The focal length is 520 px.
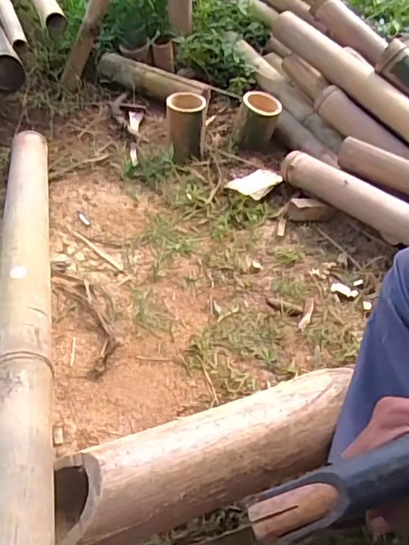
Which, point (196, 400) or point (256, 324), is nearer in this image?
point (196, 400)

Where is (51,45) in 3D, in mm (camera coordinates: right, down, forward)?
(-357, -528, 1210)

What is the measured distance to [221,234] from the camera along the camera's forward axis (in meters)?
0.93

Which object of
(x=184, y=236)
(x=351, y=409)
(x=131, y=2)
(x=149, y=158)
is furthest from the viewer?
(x=131, y=2)

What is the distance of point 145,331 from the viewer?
770mm

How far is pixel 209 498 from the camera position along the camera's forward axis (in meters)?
0.49

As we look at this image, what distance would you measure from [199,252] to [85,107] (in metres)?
0.51

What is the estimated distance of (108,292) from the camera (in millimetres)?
810

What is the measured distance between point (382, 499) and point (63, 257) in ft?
2.13

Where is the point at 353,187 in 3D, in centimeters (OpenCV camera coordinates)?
(26.0, -14.8, 90.6)

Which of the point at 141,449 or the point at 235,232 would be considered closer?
the point at 141,449

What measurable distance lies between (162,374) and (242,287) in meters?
0.21

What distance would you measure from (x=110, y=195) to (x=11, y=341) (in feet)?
1.62

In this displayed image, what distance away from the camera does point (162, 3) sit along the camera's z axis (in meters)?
1.24

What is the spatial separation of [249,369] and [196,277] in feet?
0.62

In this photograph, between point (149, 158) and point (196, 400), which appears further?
point (149, 158)

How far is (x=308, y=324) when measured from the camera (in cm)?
80.9

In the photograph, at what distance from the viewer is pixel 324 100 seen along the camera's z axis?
1.02 meters

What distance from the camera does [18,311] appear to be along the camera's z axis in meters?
0.58

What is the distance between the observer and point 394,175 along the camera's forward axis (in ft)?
3.04

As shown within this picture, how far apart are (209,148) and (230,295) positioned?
1.257 ft

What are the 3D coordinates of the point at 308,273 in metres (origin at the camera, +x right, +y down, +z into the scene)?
(0.178, 0.002, 0.893)

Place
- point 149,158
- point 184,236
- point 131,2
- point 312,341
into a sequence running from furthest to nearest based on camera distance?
point 131,2
point 149,158
point 184,236
point 312,341
